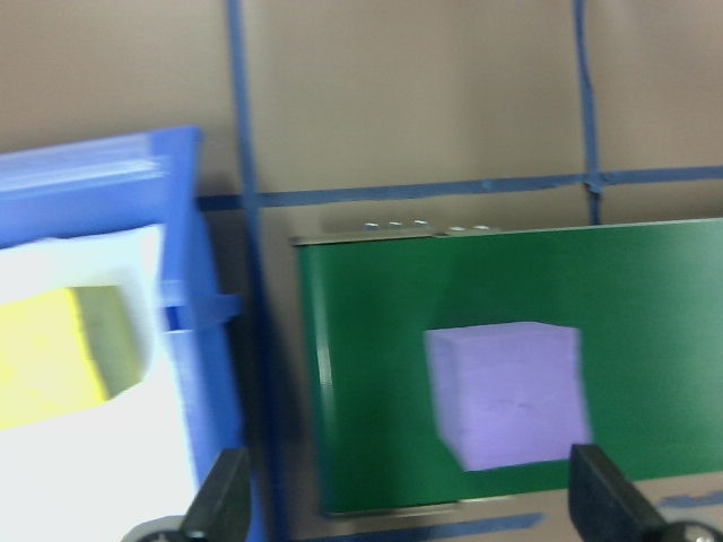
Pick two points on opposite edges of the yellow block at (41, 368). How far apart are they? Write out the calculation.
Real span ≈ 6.0 cm
Edge pixels: (22, 300), (55, 416)
Span in the image = √((55 − 22)² + (416 − 300)²) = 121 px
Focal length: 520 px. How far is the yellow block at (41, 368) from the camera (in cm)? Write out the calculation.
Depth = focal length × real span ÷ span in the image = 520 × 6.0 ÷ 121 = 25.8 cm
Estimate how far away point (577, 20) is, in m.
0.372
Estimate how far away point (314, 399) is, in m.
0.294
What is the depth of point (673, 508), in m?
0.377
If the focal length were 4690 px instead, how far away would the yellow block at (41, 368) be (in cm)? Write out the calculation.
Depth = focal length × real span ÷ span in the image = 4690 × 6.0 ÷ 121 = 232.6 cm
